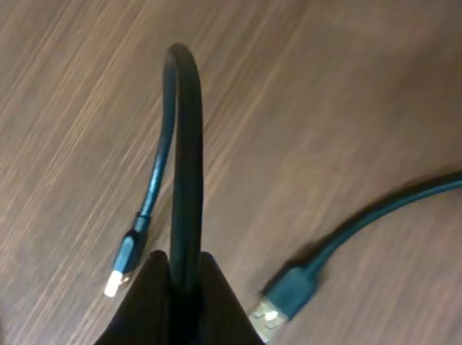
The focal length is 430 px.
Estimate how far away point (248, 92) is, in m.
0.207
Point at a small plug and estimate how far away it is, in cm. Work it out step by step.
Location: (130, 250)
Opposite edges: (116, 294), (142, 216)
Apparent size = sqrt((142 - 116)^2 + (294 - 216)^2) = 82 px
Real size ≈ 4.0 cm
Depth = focal length * real size / apparent size = 430 * 4.0 / 82 = 21.0 cm
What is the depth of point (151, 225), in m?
0.210
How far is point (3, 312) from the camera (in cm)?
23.7
